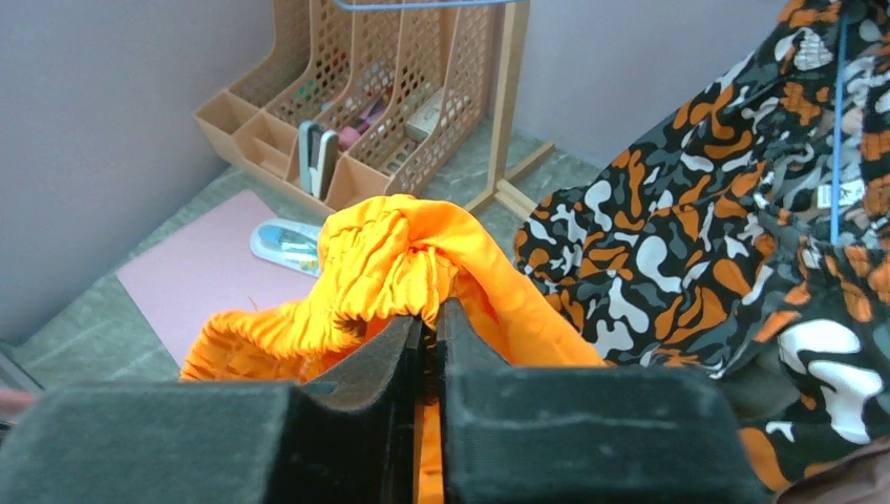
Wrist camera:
Straight-line range from the fingertips to the camouflage-patterned garment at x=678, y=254: thirty-eight centimetres.
